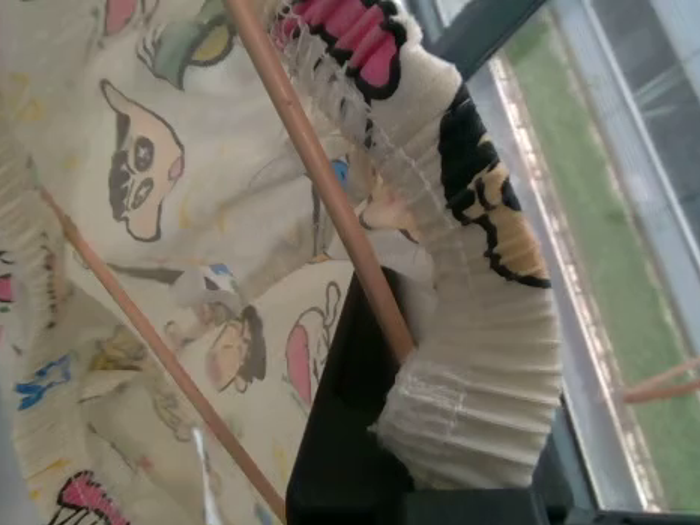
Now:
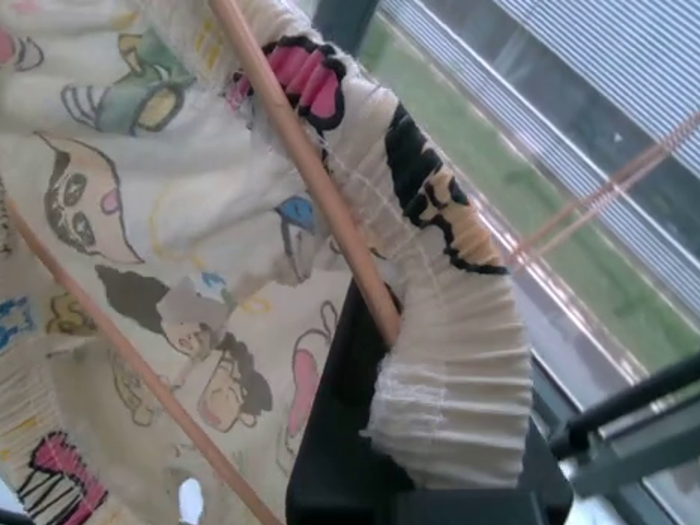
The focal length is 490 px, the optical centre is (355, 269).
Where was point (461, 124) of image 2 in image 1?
[573, 141]
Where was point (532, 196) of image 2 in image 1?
[614, 243]
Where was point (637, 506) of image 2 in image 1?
out of view
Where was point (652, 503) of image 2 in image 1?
out of view
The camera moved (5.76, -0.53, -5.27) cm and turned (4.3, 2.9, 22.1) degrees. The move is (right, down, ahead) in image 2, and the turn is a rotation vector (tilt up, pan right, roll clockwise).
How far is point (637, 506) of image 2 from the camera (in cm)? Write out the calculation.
Same point in image 1: out of view, so can't triangulate
Depth ≈ 120.5 cm
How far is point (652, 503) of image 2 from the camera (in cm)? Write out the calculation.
Same point in image 1: out of view, so can't triangulate
Depth ≈ 122.1 cm
